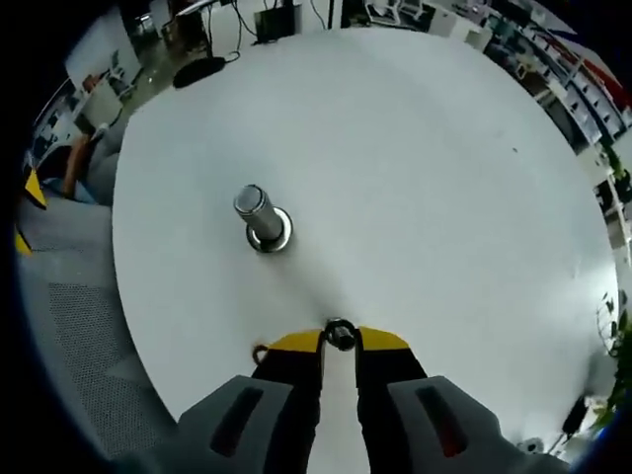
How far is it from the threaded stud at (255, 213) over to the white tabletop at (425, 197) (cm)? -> 15.2 centimetres
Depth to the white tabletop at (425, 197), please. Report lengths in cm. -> 18.2 centimetres
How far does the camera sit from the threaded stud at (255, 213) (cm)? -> 10.6 centimetres
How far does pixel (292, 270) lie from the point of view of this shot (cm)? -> 15.8 centimetres
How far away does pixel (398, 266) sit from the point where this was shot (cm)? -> 16.2 centimetres
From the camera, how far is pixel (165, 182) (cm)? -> 17.9 centimetres
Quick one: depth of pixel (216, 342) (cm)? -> 13.7 centimetres
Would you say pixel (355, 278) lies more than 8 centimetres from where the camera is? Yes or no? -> Yes
